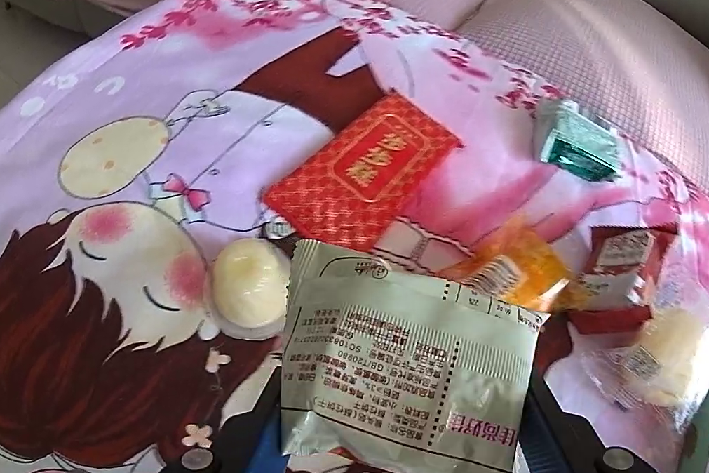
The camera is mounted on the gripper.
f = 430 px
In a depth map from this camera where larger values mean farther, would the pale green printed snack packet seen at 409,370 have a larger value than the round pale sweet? No.
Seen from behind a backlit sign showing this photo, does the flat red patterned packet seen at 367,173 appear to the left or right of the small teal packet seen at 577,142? Right.
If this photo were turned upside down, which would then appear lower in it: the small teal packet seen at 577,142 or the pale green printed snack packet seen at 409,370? The small teal packet.
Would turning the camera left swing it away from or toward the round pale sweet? Toward.
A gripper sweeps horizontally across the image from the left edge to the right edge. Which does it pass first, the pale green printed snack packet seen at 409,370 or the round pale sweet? The round pale sweet.
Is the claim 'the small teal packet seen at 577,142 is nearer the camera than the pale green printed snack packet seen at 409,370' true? No.
